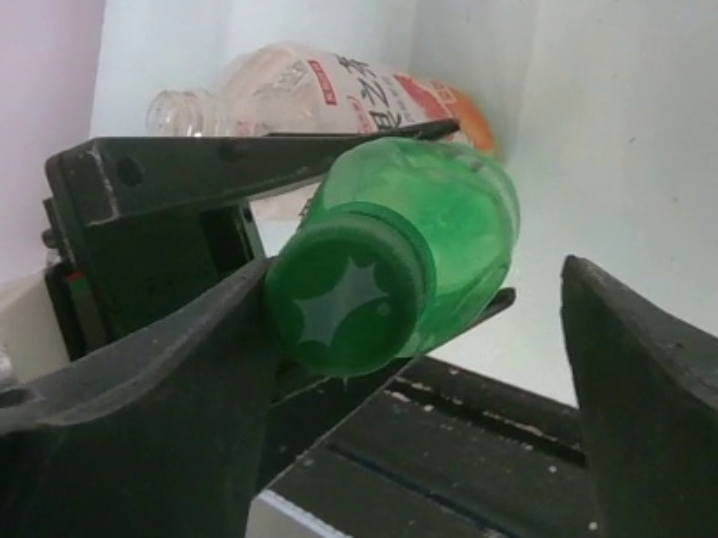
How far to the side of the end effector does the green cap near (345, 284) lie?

It's 1.3 cm to the left.

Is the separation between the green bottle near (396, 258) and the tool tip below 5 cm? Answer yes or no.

Yes

